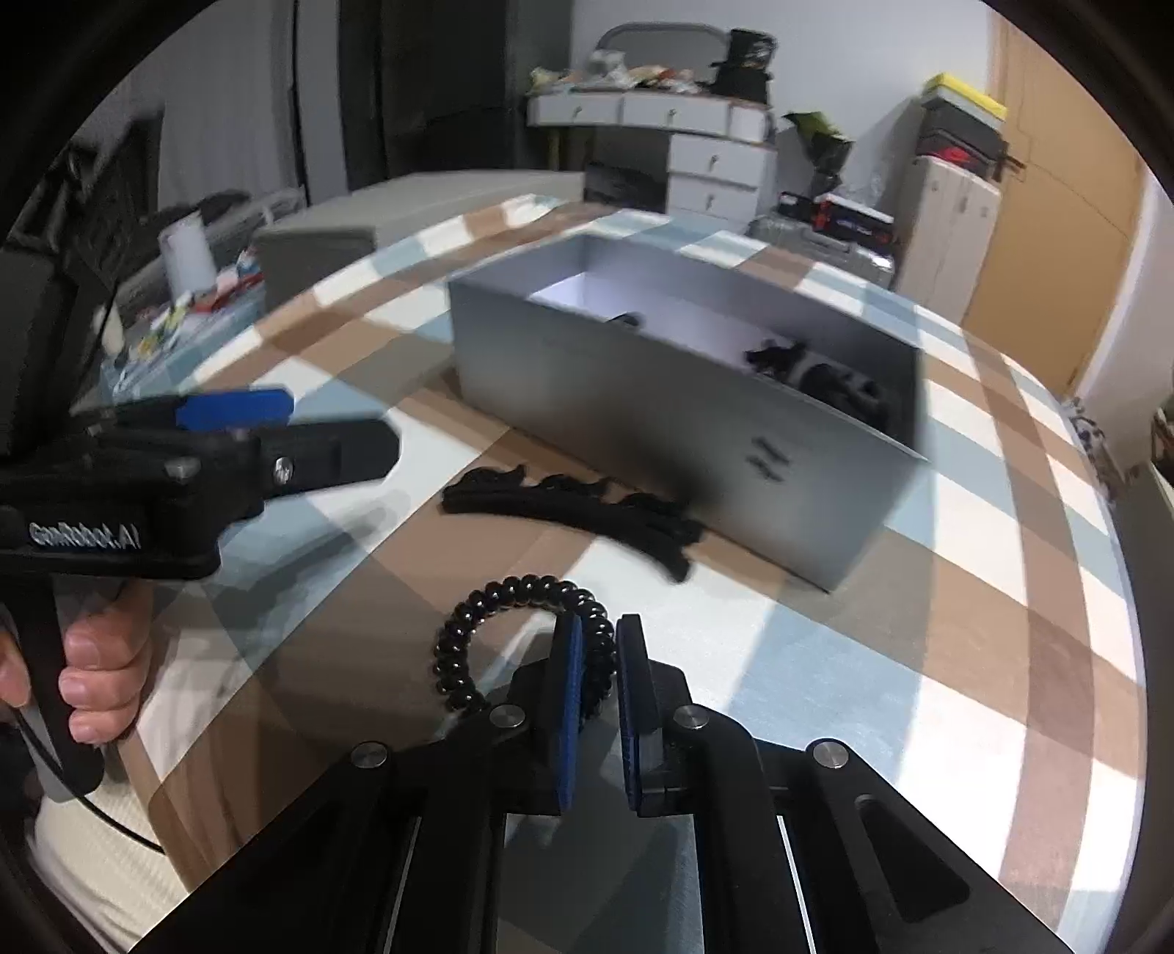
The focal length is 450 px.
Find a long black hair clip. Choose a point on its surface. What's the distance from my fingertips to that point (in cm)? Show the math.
Where the fingertips would meet: at (603, 634), depth ≈ 12.9 cm
Long black hair clip: at (650, 525), depth ≈ 15.0 cm
Ahead = object depth − fingertip depth = 15.0 − 12.9 = 2.1 cm
Right of the fingertips ≈ 1.6 cm
Down from the fingertips ≈ -3.1 cm
Distance = √(ahead² + right² + down²) = √(2.1² + 1.6² + (-3.1)²) = 4.1 cm
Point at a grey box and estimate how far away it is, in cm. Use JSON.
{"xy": [666, 409], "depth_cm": 13.9}
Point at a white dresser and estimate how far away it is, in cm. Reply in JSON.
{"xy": [719, 153], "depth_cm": 117.4}
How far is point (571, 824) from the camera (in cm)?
9.5
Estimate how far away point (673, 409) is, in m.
0.138
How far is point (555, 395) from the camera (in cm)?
16.5
